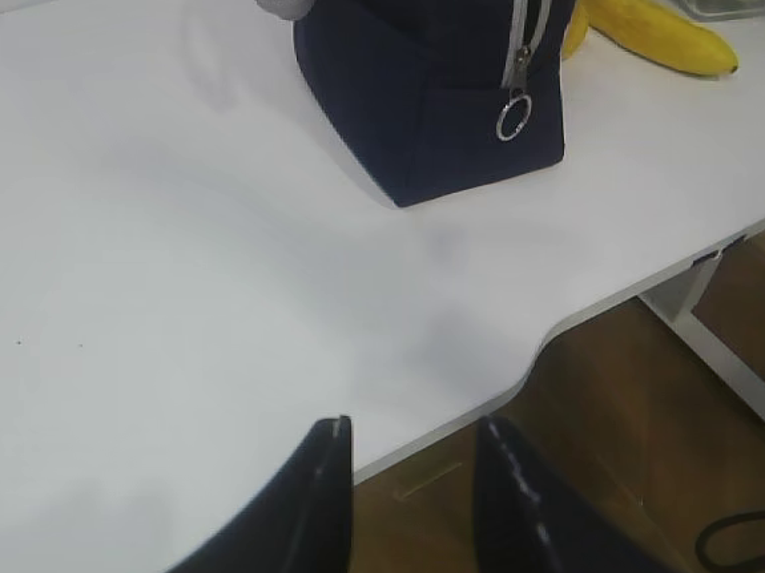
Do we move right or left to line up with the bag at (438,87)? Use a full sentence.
Compared with the jaws, the bag at (438,87) is off to the right.
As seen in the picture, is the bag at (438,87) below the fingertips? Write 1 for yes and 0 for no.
0.
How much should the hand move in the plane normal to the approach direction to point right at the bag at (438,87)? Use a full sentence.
To line the gripper up with the bag at (438,87) in its own frame, it should move 1.7 cm to the right and 4.7 cm up.
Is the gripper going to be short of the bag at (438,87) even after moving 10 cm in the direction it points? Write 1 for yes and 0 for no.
1
